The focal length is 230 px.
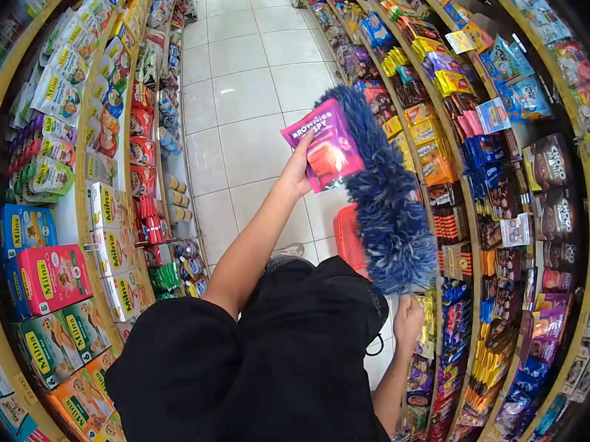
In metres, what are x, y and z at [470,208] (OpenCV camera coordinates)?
(0.616, -0.043, 0.625)

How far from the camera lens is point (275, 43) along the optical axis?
1271 millimetres

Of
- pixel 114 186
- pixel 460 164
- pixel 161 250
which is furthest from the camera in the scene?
pixel 161 250

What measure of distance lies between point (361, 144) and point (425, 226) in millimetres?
186

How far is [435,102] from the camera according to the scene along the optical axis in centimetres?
63.0

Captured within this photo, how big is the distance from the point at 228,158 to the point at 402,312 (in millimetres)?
1135

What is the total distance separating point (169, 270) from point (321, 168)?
2.153 feet

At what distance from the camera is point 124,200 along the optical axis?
0.539 meters

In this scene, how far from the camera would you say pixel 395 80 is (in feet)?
2.786

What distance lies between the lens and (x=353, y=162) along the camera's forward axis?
14.82 inches

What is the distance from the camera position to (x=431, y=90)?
62.8 centimetres

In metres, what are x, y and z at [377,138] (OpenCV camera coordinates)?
(0.148, -0.147, 0.371)

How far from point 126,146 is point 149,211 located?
0.245 meters

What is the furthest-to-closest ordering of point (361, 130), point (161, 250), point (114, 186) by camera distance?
point (161, 250), point (114, 186), point (361, 130)

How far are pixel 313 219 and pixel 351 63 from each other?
3.123 feet

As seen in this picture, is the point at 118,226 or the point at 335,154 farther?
the point at 118,226

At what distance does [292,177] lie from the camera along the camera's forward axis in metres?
0.405

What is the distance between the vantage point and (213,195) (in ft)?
3.908

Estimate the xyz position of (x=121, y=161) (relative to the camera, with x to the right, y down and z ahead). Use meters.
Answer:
(-0.555, -0.191, 0.556)

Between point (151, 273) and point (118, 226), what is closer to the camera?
point (118, 226)

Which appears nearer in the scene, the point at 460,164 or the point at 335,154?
the point at 335,154

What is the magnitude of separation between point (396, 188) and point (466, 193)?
0.504 meters

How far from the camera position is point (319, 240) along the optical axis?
4.162 ft
